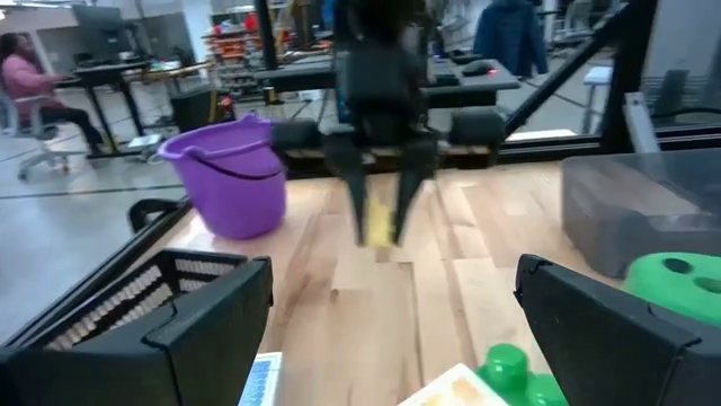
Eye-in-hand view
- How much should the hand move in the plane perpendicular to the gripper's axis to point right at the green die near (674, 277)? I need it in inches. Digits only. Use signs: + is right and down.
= (+7.4, +2.6)
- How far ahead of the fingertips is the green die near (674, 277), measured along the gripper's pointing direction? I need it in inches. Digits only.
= 4.2
